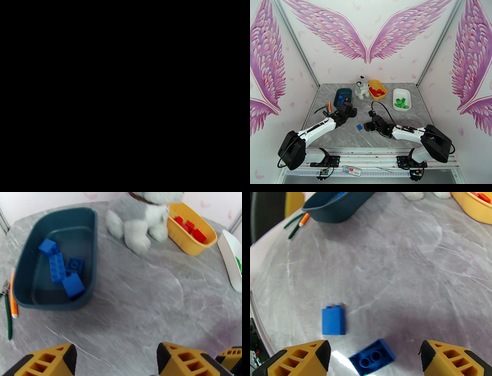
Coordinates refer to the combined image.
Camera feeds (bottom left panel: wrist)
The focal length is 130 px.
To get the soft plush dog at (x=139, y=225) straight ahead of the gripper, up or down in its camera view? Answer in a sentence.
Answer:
The gripper, to aim squarely at the soft plush dog at (x=139, y=225), must move in the image up.
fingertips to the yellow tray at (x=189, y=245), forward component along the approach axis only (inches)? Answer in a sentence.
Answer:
In the pointing direction, the distance still to close between the jaws and the yellow tray at (x=189, y=245) is 8.9 inches.
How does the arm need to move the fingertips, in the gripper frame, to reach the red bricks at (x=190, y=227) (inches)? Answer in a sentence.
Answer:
Your fingertips get to the red bricks at (x=190, y=227) if you move the hand 8.9 inches right, 4.2 inches up and 11.7 inches forward.
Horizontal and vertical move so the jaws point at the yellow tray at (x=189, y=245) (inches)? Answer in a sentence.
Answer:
To face the yellow tray at (x=189, y=245) head-on, the hand should translate 7.1 inches right and 2.1 inches up.
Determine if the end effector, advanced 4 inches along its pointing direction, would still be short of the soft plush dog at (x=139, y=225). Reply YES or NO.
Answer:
YES
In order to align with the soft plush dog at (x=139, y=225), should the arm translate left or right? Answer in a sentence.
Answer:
To line up with the soft plush dog at (x=139, y=225), the gripper must shift right.
